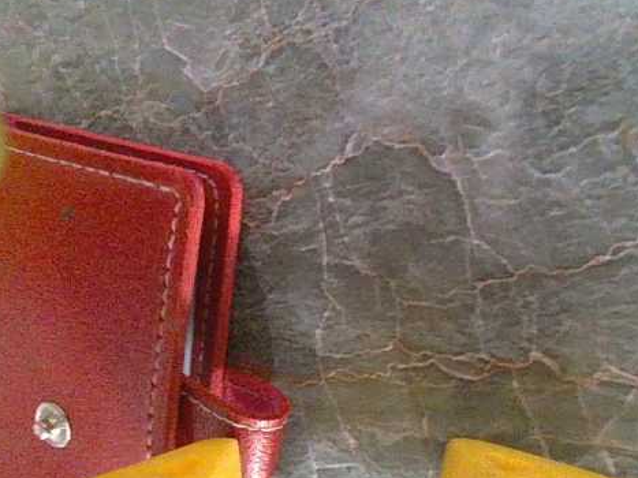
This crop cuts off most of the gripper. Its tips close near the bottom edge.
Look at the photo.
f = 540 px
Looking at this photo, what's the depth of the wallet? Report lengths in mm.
95
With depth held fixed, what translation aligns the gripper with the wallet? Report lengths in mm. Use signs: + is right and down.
[-47, -26]
